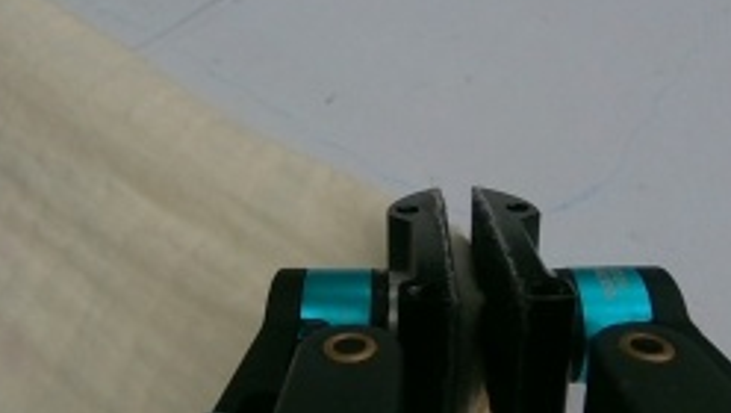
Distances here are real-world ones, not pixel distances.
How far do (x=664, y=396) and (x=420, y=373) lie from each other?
0.03 m

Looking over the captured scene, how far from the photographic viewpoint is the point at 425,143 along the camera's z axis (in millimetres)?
172

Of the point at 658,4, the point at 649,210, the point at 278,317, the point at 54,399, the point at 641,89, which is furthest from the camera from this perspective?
the point at 658,4

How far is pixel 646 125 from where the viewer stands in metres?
0.17

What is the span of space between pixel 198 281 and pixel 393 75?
0.08 meters

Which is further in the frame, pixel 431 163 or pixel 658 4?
pixel 658 4

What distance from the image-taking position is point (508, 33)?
0.650 feet

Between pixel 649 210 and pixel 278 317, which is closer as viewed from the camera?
pixel 278 317

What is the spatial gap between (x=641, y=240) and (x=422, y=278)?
0.298ft

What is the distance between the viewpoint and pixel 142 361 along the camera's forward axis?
13.7 centimetres

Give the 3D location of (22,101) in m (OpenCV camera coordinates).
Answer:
(-0.096, -0.029, 0.184)

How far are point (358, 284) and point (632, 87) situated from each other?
0.13 meters

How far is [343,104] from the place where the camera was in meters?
0.18

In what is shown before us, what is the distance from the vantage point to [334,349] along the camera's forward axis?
0.07m

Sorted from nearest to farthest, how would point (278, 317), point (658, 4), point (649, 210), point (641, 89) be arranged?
point (278, 317) → point (649, 210) → point (641, 89) → point (658, 4)

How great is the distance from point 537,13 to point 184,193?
12.4 cm

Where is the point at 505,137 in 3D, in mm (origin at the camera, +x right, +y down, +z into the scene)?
(38, -19, 172)

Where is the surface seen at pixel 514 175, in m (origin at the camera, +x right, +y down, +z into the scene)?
(0.039, -0.008, 0.164)

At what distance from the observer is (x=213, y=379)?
0.13m

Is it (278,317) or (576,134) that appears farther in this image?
(576,134)

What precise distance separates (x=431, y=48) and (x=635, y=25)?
6.6 centimetres

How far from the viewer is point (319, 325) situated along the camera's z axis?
0.267 feet

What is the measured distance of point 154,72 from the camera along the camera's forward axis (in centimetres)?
18.9
